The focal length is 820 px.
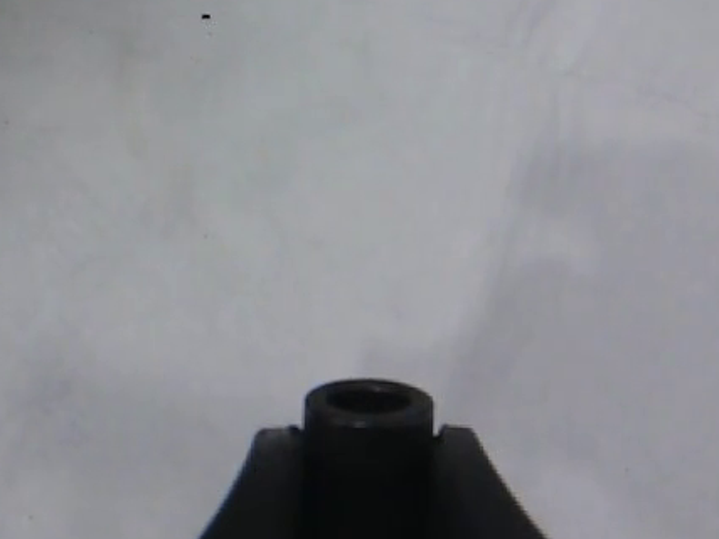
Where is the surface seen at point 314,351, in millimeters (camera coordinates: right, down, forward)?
(-18, 32, 320)

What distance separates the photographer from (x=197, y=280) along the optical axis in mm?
318

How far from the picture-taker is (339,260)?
32.7cm

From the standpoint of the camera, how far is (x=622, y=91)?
352mm

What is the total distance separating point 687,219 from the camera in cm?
34.7

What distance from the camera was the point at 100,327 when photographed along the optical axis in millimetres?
311

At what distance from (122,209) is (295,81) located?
0.09m

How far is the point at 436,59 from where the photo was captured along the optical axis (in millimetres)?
344

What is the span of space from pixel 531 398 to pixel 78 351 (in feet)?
0.57

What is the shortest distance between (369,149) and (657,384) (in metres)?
0.15

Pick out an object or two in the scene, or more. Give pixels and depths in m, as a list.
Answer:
- sleeve [367, 533]: 0.104 m

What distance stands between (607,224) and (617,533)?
0.398 feet

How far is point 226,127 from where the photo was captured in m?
0.33

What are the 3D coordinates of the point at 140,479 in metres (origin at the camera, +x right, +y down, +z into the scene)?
(-0.080, 0.076, 0.306)

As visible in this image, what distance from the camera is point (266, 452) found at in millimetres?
109
